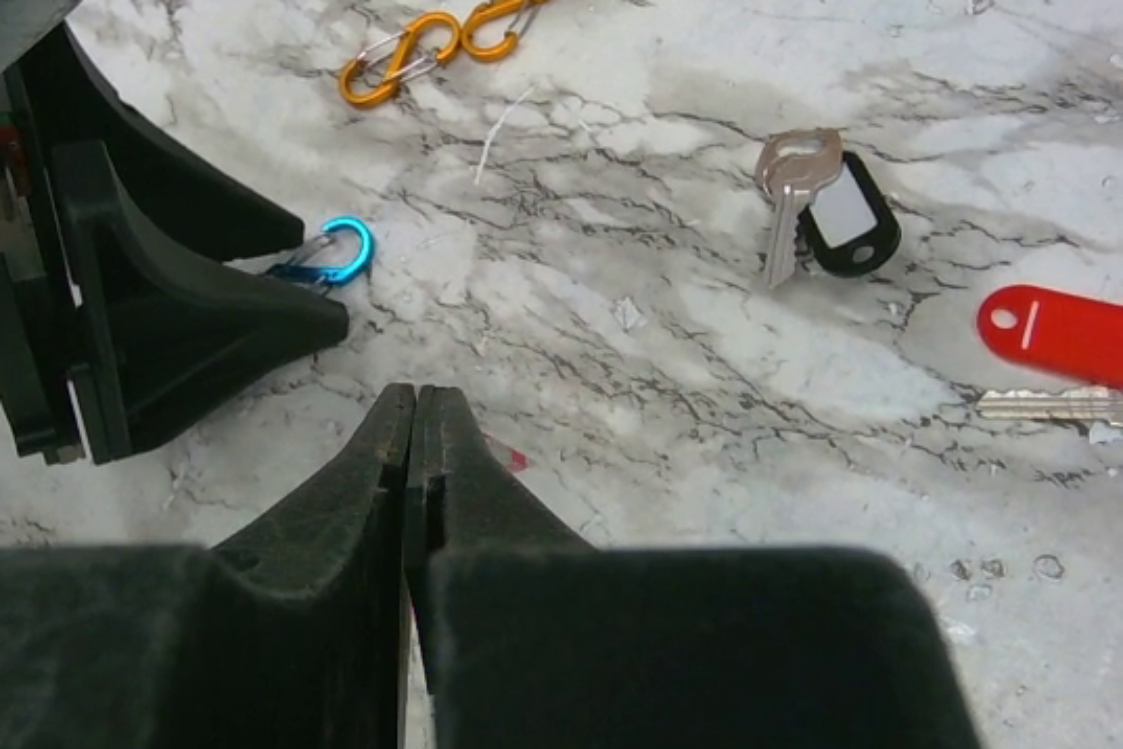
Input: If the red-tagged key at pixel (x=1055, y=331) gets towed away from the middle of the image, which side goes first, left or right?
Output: right
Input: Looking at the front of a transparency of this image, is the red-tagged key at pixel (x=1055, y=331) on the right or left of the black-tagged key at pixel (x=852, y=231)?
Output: right
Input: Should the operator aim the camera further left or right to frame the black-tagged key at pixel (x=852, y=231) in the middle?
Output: right
